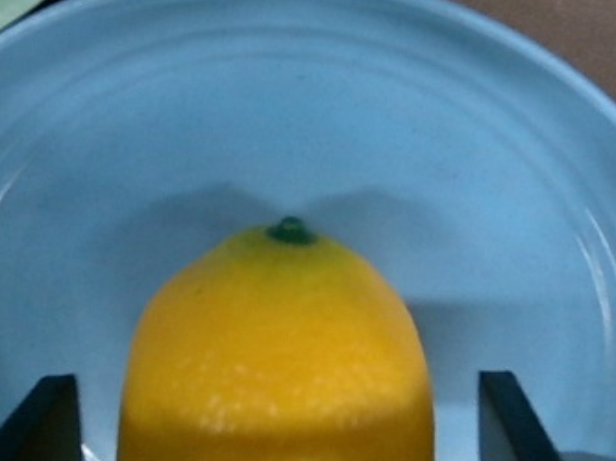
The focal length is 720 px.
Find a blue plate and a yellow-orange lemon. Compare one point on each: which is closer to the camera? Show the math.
Blue plate: pixel (563, 202), depth ≈ 14.4 cm
Yellow-orange lemon: pixel (278, 397), depth ≈ 11.2 cm
Depths: 11.2 < 14.4
Closer to the camera: yellow-orange lemon
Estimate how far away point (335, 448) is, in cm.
11.1
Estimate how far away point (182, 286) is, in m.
0.129
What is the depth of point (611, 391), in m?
0.156
